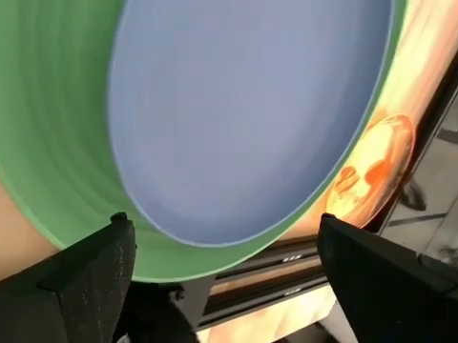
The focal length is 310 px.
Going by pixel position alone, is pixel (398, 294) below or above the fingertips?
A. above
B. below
B. below
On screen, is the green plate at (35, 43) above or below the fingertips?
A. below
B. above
B. above
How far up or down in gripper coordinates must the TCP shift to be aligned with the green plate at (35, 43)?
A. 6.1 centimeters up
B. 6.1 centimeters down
A. 6.1 centimeters up
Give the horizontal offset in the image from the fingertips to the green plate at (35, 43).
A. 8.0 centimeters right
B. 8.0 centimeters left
B. 8.0 centimeters left
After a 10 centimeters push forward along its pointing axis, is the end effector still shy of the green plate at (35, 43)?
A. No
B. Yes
A. No
